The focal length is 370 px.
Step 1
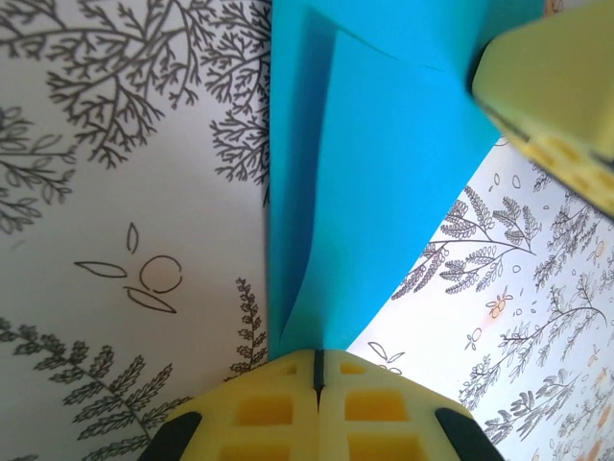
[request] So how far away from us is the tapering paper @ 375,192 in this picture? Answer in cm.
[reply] Approximately 9.1 cm.
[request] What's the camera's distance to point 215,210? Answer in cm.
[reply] Approximately 7.0 cm.
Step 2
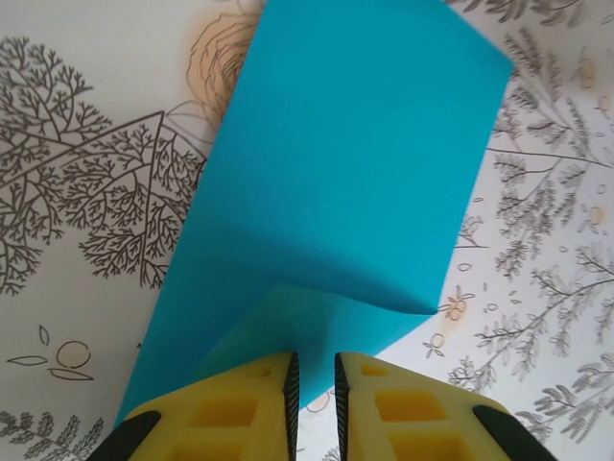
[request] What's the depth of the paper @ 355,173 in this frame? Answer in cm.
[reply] Approximately 12.5 cm.
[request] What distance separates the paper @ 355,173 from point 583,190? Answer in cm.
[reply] Approximately 12.6 cm.
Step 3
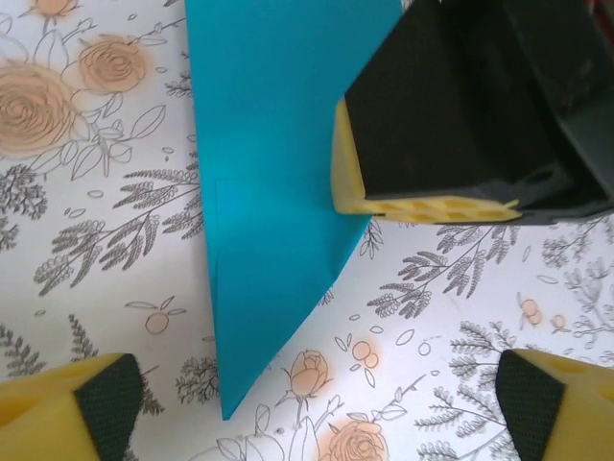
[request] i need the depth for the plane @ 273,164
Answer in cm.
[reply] Approximately 17.2 cm.
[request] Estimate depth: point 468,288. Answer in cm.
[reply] Approximately 19.1 cm.
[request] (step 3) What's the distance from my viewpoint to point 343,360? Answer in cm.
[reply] Approximately 16.4 cm.
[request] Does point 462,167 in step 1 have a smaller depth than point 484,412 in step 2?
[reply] No.
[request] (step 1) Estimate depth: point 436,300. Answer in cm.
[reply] Approximately 11.9 cm.
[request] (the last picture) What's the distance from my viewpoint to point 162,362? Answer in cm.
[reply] Approximately 14.4 cm.
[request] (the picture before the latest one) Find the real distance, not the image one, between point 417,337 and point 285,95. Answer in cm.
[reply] Approximately 9.8 cm.
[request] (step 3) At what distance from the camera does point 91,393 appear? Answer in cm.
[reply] Approximately 7.5 cm.
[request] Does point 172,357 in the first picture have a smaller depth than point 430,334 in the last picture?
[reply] Yes.
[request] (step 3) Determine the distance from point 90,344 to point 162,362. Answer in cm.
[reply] Approximately 2.7 cm.
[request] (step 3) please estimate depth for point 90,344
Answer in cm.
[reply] Approximately 13.9 cm.
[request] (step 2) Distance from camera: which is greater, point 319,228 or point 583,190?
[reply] Point 583,190.
